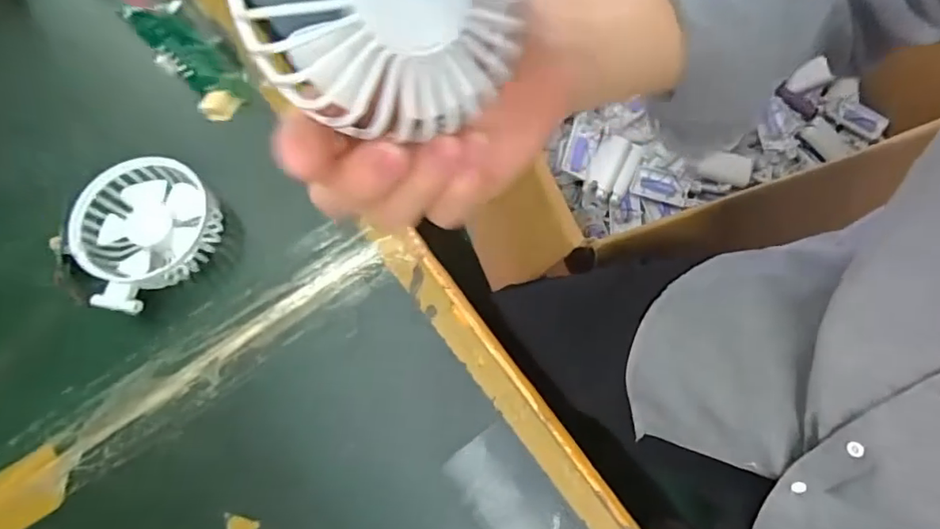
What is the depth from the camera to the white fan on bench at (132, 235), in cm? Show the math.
Edge pixels: (88, 303), (221, 210)
Actual span parallel to the image plane ≈ 11.2 cm
Span in the image = √((221 − 88)² + (303 − 210)²) = 162 px
Focal length ≈ 550 px
Distance = focal length × actual span / span in the image = 550 × 11.2 / 162 = 38.0 cm
